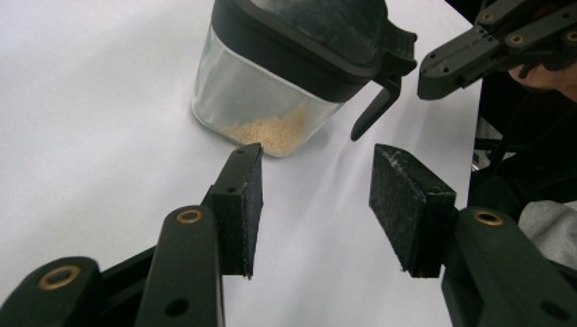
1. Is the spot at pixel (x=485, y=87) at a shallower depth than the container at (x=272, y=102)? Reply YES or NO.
NO
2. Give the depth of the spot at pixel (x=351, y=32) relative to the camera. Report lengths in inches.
5.1 inches
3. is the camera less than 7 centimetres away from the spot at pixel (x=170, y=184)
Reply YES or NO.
NO
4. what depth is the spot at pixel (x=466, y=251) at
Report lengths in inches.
2.5 inches
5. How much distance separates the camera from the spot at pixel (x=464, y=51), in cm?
15.6 centimetres
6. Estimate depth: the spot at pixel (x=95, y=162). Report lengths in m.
0.145 metres
